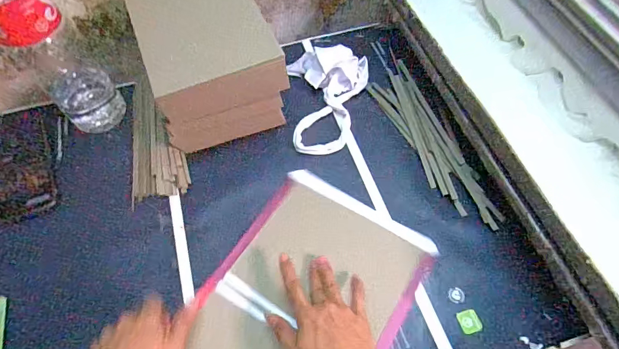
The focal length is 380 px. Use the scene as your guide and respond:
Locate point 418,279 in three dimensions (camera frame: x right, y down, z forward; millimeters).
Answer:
(143, 138, 496)

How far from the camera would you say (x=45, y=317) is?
48.3 centimetres

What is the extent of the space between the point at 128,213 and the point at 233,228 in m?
0.16

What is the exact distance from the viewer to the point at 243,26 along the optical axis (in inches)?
30.33

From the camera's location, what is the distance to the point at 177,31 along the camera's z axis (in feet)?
2.45

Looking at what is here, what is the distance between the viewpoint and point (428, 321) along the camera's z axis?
18.69 inches

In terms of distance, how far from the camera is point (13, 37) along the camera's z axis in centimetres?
47.9

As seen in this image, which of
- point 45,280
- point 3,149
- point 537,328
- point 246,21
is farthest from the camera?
point 246,21

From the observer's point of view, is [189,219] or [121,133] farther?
[121,133]

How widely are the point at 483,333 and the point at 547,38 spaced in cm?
39.3

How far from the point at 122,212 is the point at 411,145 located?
0.46 meters

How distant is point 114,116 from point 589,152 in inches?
28.17

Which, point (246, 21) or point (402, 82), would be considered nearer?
point (402, 82)

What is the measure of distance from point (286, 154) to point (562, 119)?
0.39 meters

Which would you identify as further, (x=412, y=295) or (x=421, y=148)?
(x=421, y=148)

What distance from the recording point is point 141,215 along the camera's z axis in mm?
560

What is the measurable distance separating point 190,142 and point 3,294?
312mm

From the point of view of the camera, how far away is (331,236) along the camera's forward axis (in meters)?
0.54

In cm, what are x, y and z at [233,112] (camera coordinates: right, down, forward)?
(-12.0, -9.8, 60.1)

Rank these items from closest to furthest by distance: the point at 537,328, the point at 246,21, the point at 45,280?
the point at 537,328 < the point at 45,280 < the point at 246,21

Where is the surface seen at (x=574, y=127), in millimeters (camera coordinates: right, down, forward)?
(342, -61, 488)

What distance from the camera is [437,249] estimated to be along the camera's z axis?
512 mm

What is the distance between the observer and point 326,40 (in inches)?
29.46
